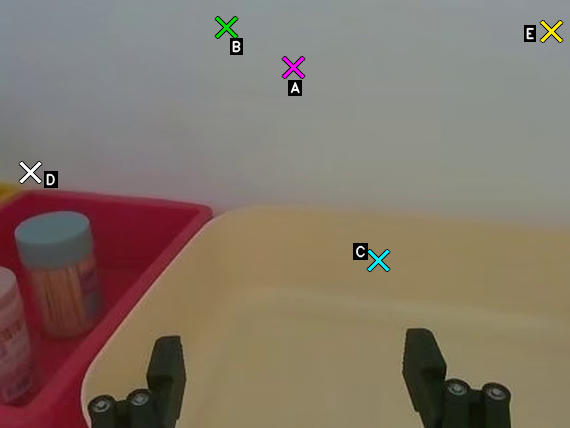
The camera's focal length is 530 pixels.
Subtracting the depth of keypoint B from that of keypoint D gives 9.0 centimetres.
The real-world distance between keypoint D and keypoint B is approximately 22.8 centimetres.
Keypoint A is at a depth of 37.6 centimetres.
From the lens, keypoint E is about 32.9 centimetres away.
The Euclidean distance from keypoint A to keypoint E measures 16.4 centimetres.
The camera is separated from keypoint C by 39.0 centimetres.
